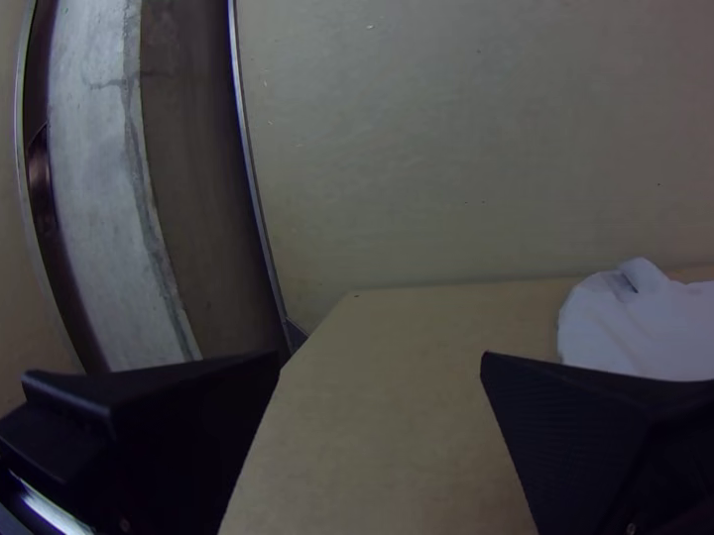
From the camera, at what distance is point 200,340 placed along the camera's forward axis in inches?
21.52

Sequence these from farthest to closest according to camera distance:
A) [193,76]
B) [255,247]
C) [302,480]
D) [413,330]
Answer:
[255,247]
[193,76]
[413,330]
[302,480]

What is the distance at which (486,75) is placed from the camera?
45.2 cm

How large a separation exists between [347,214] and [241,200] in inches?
8.83

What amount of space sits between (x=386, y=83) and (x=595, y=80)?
35.2 centimetres

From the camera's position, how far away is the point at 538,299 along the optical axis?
431 millimetres

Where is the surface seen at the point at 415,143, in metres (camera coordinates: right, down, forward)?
(0.091, -0.202, 0.523)

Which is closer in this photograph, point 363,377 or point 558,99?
point 363,377

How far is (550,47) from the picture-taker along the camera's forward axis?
0.399 m

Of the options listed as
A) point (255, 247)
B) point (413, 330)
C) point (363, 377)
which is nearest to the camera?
point (363, 377)

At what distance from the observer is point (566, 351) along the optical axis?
0.284 m

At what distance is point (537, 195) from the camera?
48.7 cm

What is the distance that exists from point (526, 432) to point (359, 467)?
0.195 meters

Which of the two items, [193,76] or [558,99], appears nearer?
[558,99]

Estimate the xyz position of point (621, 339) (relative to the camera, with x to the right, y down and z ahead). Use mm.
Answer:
(269, 74, 269)

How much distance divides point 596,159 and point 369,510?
564 millimetres

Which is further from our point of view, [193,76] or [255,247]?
[255,247]

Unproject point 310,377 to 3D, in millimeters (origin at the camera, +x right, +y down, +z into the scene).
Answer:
(-51, 120, 358)

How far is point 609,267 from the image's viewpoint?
0.475m

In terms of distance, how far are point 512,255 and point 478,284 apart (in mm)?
81

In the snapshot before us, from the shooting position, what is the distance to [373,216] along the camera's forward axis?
1.918ft

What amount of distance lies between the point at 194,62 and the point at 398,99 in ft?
1.276

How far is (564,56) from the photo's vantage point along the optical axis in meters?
0.397
